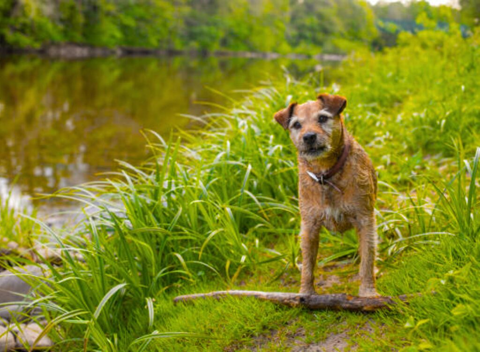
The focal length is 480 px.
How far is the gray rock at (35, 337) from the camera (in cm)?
402.0
